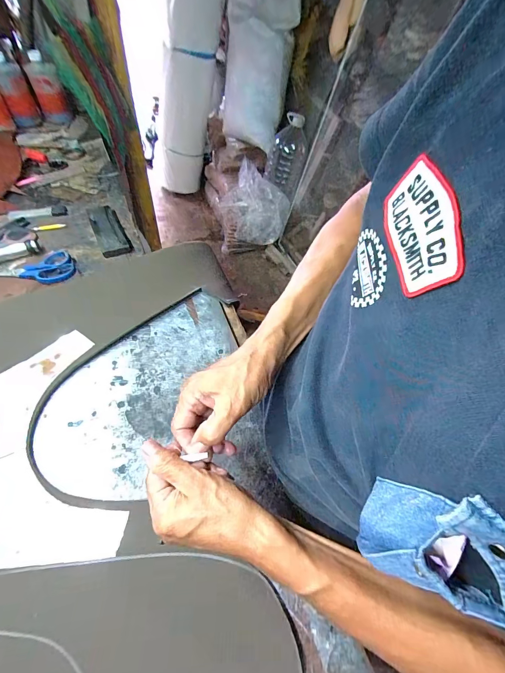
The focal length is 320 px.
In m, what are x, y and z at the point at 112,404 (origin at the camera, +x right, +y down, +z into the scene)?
(-0.196, 0.095, 0.447)

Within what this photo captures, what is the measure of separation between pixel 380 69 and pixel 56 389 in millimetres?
1718

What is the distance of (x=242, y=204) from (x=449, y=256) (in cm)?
170.4

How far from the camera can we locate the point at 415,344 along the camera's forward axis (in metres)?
0.198

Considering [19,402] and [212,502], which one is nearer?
[212,502]

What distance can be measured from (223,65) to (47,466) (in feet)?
8.112

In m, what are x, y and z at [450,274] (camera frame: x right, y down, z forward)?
(0.108, -0.034, 0.174)

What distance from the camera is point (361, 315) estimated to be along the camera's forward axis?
0.242 m

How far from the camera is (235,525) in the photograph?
254 millimetres

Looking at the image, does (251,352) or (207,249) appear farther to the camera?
(207,249)

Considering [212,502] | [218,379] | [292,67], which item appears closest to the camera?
[212,502]

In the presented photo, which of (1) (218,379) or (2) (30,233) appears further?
(2) (30,233)

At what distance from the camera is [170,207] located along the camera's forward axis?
205.4 centimetres

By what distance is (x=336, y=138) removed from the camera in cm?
156.5

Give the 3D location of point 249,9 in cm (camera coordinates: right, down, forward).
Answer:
(-1.6, -149.3, 145.5)

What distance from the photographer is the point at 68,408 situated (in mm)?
439

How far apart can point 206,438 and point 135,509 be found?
0.178 meters

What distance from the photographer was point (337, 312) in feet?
0.965

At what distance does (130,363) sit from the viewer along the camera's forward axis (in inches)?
18.88

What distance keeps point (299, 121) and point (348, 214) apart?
1486 millimetres

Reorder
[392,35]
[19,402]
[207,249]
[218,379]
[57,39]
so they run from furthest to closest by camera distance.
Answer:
1. [392,35]
2. [57,39]
3. [207,249]
4. [19,402]
5. [218,379]

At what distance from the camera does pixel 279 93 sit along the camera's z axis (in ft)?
5.379

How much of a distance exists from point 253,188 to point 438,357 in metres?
1.719
